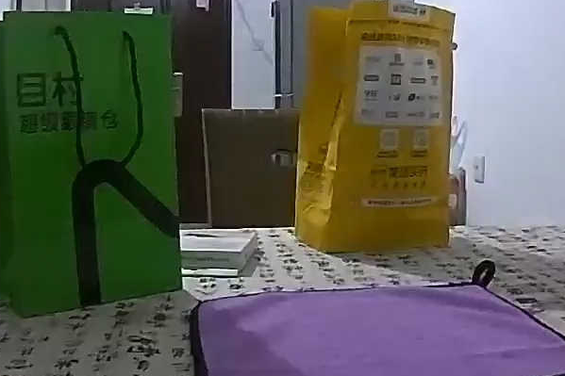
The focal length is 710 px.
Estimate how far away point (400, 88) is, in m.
0.81
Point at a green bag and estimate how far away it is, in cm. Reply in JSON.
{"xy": [75, 91], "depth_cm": 59.8}
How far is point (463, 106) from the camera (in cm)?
243.0
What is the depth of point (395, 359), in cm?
49.2
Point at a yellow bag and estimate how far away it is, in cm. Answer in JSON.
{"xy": [374, 108], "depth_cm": 81.6}
